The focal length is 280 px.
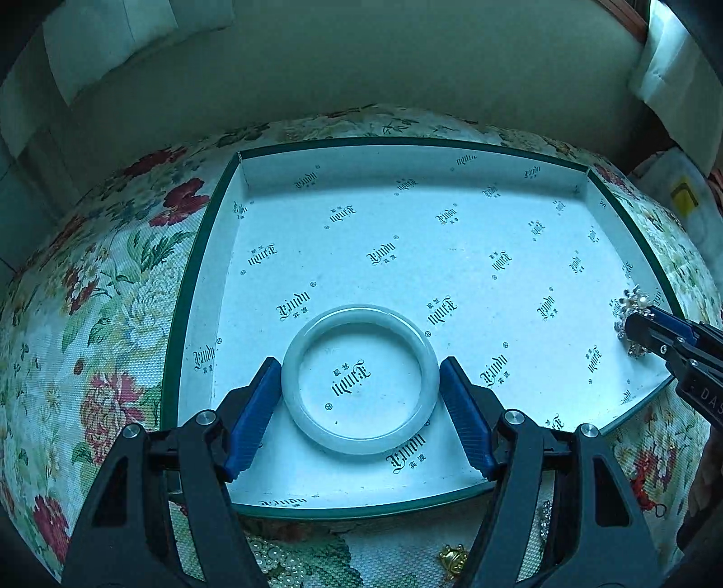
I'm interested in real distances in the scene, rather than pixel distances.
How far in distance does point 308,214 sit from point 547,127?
1.712 ft

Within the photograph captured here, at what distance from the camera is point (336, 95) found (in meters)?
0.324

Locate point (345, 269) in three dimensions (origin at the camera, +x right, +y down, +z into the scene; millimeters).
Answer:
(-9, -12, 156)

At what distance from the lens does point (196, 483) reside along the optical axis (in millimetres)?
47

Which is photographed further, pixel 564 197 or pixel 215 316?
pixel 564 197

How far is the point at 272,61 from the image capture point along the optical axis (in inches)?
10.58

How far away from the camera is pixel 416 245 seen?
6.56 inches

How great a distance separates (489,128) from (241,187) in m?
0.345

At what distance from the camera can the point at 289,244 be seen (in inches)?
6.51

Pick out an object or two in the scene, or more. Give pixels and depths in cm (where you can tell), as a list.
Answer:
- tray [206, 253]: 13.1 cm
- floral cloth [113, 290]

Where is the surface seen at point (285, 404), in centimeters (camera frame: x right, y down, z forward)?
(-3.4, 5.0, 11.5)

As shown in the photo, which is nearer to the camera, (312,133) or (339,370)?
(339,370)

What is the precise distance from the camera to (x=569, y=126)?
37.7cm

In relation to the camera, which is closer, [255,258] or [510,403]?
[510,403]

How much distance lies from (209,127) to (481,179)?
37.0cm

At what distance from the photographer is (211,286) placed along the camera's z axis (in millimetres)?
133

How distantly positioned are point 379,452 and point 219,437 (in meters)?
0.063

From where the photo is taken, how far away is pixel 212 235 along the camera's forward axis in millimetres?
138
